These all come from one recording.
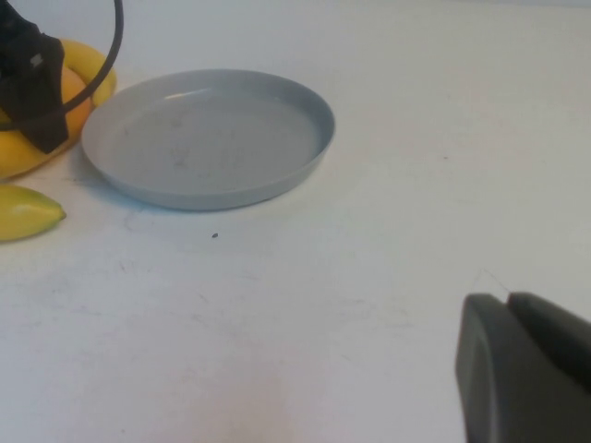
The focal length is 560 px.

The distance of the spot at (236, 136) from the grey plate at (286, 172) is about 0.067 m.
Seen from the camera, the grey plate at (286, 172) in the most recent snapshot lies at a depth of 0.425 m.
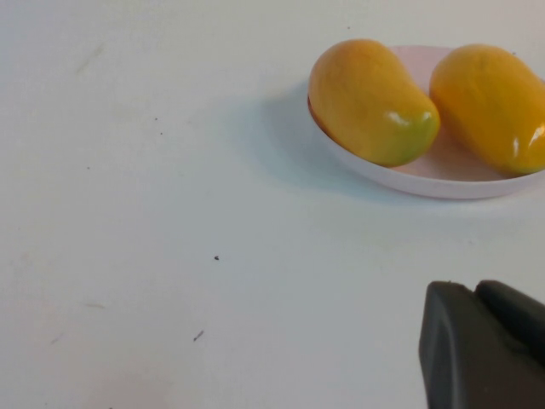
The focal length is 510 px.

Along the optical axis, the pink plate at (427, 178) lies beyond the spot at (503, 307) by 0.203 m.
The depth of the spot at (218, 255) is 0.288 m.
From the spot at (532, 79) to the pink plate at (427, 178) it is 0.093 m.
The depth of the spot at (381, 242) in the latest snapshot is 0.294 m.
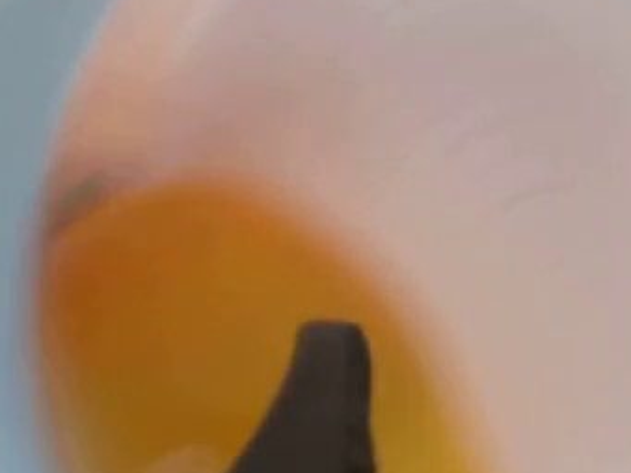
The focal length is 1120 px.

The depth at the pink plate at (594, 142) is 0.212 m.
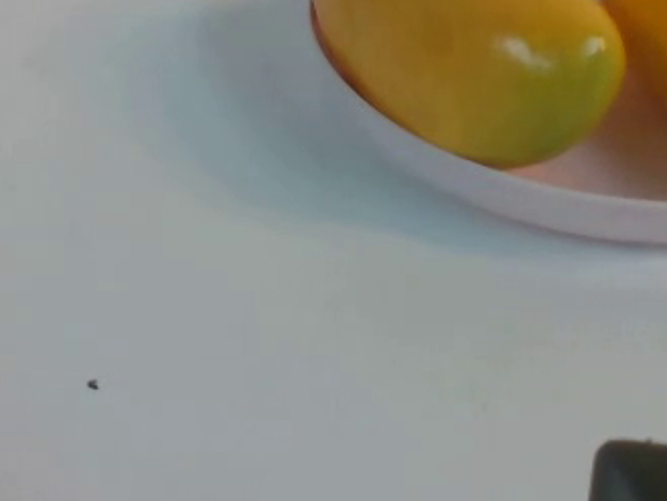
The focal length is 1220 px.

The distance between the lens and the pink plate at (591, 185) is 0.339 m.
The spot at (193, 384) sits 0.284 m from the camera.
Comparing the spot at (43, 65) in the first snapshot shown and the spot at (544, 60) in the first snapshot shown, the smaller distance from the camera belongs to the spot at (43, 65) in the first snapshot shown.
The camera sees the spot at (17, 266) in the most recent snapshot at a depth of 0.311 m.
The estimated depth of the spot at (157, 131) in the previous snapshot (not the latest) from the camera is 0.214 m.
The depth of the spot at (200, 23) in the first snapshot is 0.667 m.
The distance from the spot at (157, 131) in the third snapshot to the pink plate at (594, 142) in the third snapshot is 0.083 m.
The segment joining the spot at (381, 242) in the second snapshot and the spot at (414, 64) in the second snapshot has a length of 0.205 m.
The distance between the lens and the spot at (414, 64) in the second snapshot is 0.432 m.
